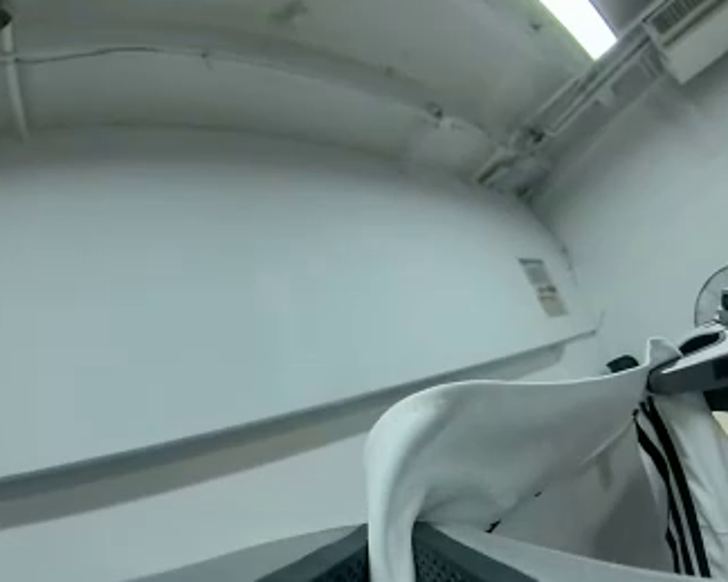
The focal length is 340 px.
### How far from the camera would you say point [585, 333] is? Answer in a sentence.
Point [585, 333] sits 8.7 ft from the camera.

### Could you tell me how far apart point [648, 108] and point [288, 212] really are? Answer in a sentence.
Between point [648, 108] and point [288, 212], the distance is 10.4 ft.

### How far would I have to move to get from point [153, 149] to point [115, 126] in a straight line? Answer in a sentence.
Point [153, 149] and point [115, 126] sit about 0.9 ft from each other.

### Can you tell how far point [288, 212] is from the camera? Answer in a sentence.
Seen from the camera, point [288, 212] lies at a depth of 5.7 ft.

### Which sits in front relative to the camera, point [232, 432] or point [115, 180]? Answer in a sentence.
Between point [232, 432] and point [115, 180], the lens is nearest to point [232, 432].

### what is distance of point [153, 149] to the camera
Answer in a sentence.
Along the camera's viewing axis, point [153, 149] is 5.2 ft out.

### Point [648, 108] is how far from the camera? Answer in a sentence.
The picture puts point [648, 108] at a depth of 7.7 ft.

